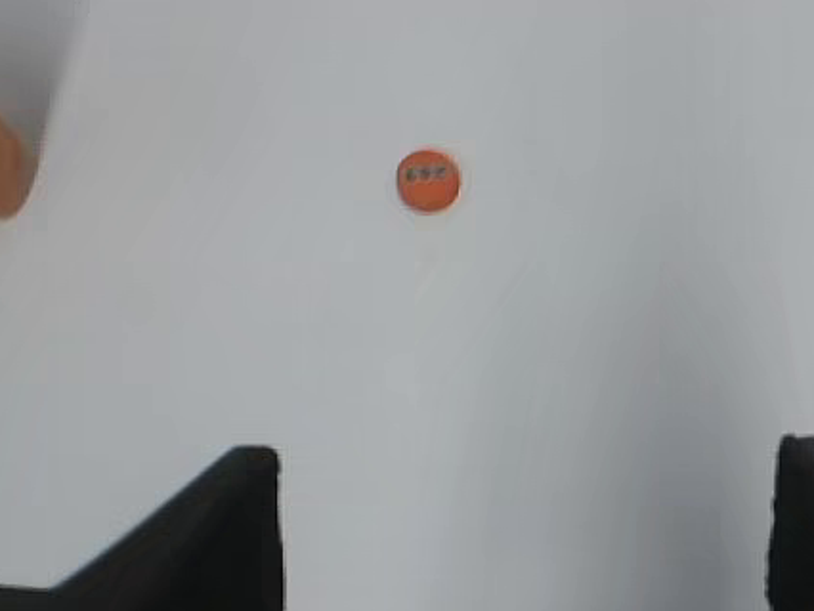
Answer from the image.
The camera sees the small orange disc at (425, 180) at a depth of 45 centimeters.
Measured left/right from the fingertips, the small orange disc at (425, 180) sits 4 centimeters left.
